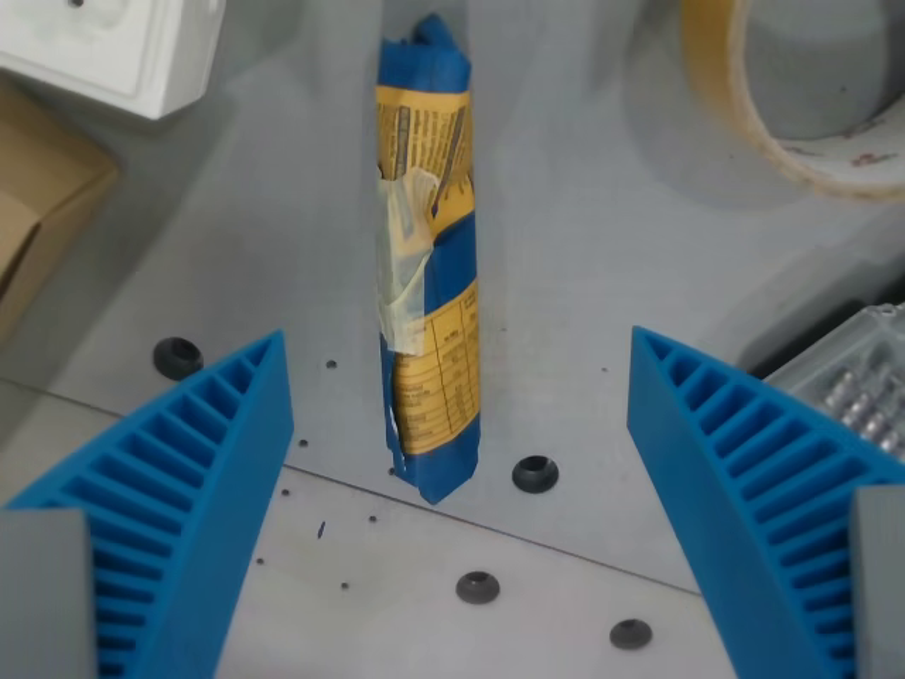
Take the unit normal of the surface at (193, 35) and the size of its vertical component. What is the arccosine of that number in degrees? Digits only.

88

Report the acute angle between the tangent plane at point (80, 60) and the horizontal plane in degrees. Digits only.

12

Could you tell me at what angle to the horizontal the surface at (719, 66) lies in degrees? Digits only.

88

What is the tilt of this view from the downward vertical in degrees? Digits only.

26

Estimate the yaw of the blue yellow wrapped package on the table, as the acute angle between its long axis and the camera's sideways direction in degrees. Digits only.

89

